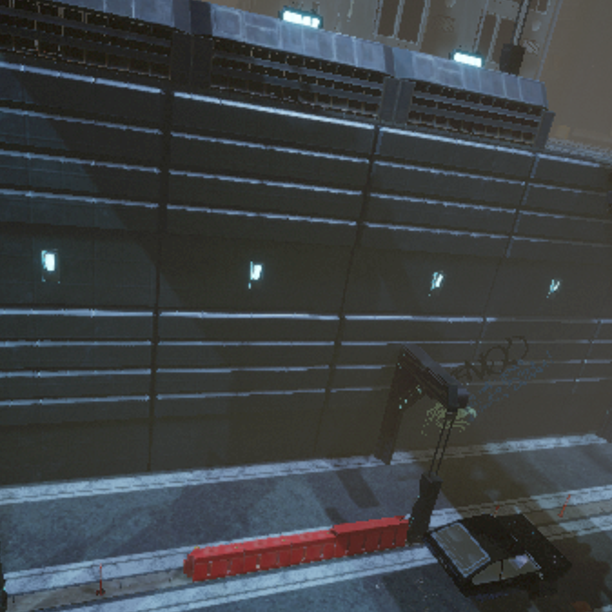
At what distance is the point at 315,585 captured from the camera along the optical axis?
15.9 metres

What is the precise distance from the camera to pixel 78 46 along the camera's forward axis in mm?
14799

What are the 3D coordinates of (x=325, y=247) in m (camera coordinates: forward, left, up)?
(18.64, -0.67, 1.74)

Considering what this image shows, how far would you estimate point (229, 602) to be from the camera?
14957 millimetres

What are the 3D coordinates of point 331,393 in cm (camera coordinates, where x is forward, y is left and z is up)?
(2062, -94, -321)

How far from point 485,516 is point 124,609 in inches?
400

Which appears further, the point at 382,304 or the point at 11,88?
the point at 382,304

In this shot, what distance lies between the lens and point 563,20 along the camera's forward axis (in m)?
50.6

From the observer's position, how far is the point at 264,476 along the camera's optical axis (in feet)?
66.4

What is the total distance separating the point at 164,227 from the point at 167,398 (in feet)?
17.9

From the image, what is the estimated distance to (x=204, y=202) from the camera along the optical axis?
1665 cm

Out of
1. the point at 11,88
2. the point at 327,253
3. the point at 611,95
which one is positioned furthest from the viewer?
the point at 611,95

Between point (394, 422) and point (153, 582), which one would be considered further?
point (394, 422)

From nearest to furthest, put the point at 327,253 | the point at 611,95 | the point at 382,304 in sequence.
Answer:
the point at 327,253
the point at 382,304
the point at 611,95

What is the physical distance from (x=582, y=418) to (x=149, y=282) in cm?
2070

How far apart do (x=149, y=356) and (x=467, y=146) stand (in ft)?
38.9

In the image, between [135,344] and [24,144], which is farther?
[135,344]

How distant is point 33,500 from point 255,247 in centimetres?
1020

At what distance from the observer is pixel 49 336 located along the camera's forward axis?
16.6 meters

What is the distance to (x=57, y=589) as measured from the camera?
576 inches

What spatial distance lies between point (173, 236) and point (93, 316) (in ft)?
10.5

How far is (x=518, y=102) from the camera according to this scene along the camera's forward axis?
19.4m

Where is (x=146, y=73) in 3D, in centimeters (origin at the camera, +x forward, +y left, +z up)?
(1548, 395, 571)
